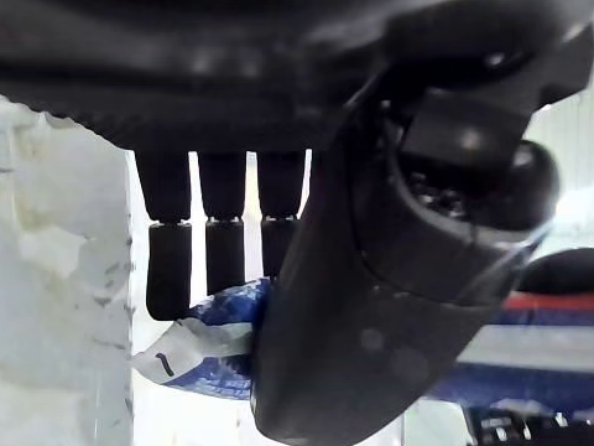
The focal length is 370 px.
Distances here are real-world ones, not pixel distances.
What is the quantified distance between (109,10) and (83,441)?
19.3 cm

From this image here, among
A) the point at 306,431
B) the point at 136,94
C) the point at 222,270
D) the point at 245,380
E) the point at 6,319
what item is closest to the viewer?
the point at 136,94

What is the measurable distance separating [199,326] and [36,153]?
0.446ft

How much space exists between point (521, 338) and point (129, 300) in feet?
0.520

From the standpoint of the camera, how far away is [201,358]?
9.7 cm

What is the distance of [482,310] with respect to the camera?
0.054 m

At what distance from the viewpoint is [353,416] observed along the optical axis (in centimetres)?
7.3

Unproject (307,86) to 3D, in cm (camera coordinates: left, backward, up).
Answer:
(-0.1, -5.0, 1.7)

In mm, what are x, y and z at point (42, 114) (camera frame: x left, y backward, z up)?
(119, -177, 50)

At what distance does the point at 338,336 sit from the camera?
0.197 ft

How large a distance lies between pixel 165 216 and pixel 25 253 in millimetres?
89

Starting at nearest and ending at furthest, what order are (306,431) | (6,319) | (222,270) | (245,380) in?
(306,431) → (245,380) → (222,270) → (6,319)

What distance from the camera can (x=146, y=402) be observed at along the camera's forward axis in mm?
181

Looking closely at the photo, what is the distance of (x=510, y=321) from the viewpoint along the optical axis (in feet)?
0.287

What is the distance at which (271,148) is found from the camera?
7.3 centimetres

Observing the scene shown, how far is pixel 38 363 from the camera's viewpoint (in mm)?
165

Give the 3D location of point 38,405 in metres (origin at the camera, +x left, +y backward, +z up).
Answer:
(0.121, -0.163, -0.085)

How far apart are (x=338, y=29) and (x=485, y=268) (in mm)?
34

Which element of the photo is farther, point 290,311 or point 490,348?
point 490,348

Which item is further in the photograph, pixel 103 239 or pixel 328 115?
pixel 103 239

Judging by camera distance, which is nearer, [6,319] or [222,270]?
[222,270]

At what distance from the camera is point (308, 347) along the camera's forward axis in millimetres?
65
